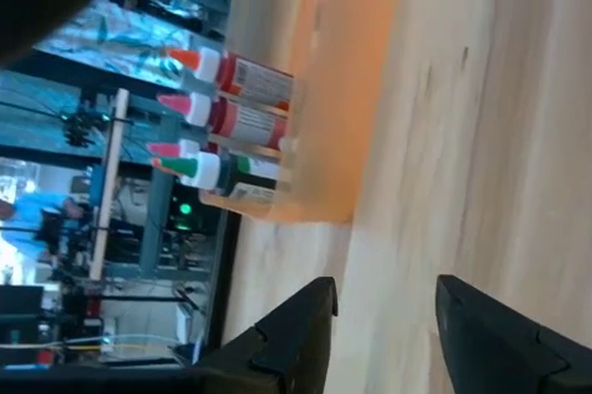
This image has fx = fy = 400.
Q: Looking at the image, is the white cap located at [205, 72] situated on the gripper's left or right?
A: Left
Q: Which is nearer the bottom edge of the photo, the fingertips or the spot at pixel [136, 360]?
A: The spot at pixel [136, 360]
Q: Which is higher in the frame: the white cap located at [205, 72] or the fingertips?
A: The white cap located at [205, 72]
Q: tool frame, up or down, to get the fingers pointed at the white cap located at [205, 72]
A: Up
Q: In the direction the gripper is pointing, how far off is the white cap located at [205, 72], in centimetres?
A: Roughly 26.6 cm
